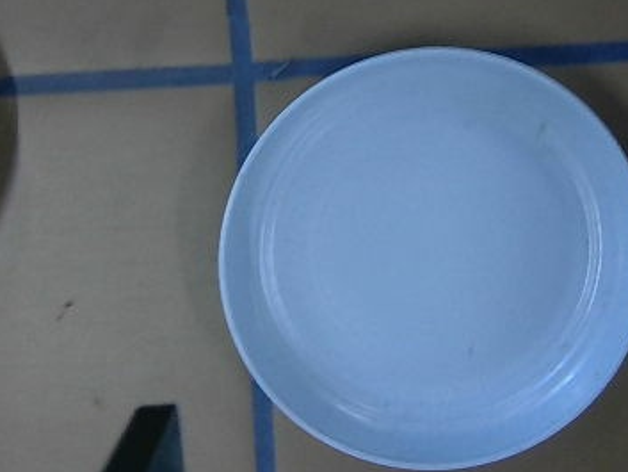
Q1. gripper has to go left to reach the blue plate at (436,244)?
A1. no

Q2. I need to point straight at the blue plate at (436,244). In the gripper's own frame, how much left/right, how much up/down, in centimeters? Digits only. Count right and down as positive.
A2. (2.1, 2.6)

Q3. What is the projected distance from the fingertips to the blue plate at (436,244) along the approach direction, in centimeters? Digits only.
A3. 24.5

